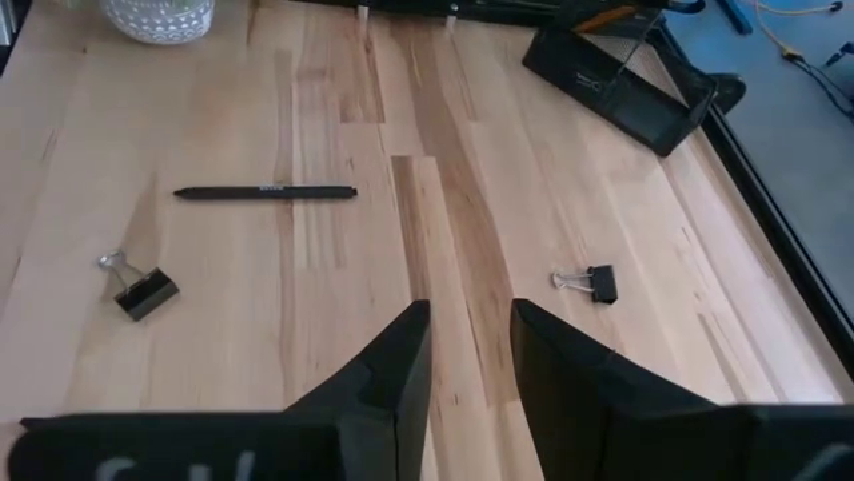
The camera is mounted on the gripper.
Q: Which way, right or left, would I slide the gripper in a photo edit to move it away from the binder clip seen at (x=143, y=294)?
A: right
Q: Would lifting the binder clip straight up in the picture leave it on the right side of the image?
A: no
